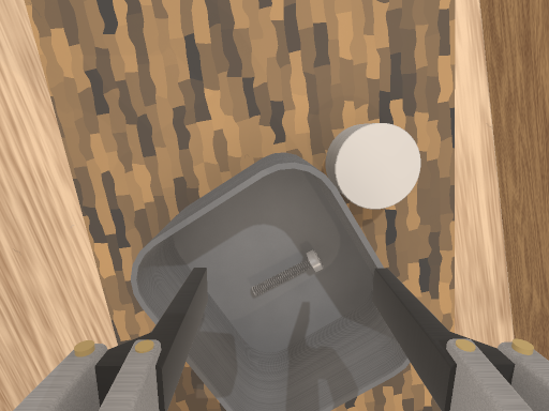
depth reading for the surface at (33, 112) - 216 mm
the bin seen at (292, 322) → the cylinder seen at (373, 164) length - 138 mm
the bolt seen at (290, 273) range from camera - 233 mm
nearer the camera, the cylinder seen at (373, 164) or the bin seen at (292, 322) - the cylinder
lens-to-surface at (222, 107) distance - 219 mm
